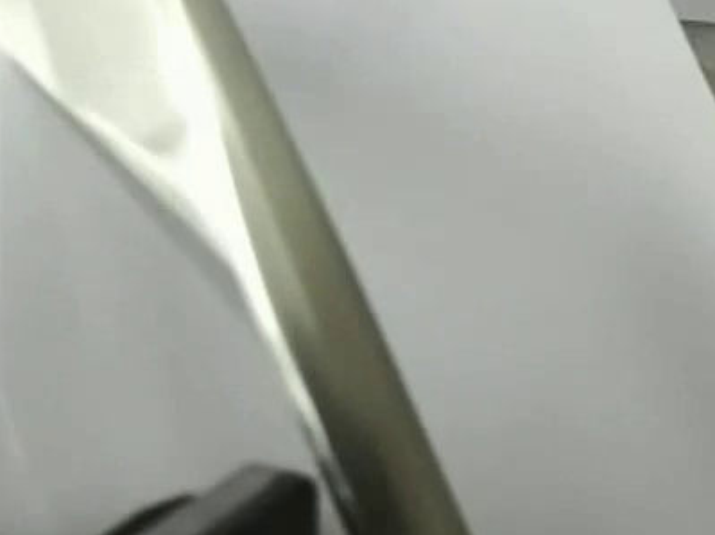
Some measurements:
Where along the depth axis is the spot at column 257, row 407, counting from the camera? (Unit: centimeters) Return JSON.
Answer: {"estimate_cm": 15.9}
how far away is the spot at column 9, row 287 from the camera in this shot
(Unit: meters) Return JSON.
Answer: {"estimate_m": 0.145}
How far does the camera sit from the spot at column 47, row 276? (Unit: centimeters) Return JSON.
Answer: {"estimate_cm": 14.8}
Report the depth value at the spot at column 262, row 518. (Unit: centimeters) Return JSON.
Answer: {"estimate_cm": 13.0}
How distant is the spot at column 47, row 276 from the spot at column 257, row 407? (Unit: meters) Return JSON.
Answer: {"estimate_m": 0.030}
